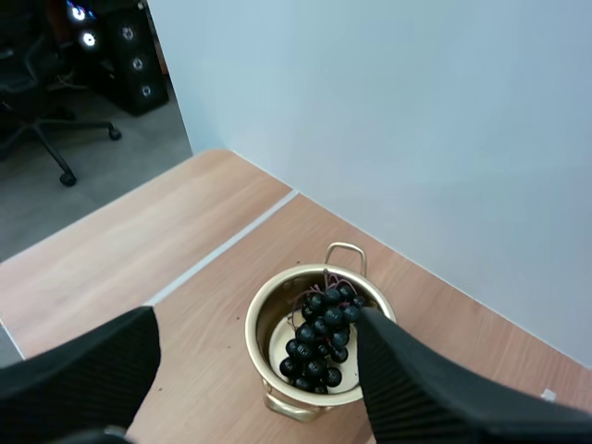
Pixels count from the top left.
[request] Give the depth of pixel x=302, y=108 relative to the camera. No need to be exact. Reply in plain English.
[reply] Close to 53 cm.
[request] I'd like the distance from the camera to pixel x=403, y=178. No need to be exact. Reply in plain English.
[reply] Approximately 47 cm.
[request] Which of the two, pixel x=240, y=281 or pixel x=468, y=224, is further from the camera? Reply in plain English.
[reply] That's pixel x=240, y=281.
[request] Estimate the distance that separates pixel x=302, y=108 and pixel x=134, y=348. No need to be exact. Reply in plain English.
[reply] Best guess: 48 cm.
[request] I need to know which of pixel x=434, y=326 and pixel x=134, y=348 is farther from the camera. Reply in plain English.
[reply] That's pixel x=434, y=326.
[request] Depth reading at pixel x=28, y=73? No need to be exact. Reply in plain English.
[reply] Roughly 153 cm from the viewpoint.
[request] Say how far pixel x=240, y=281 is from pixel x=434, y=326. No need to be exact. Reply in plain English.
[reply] Just about 28 cm.
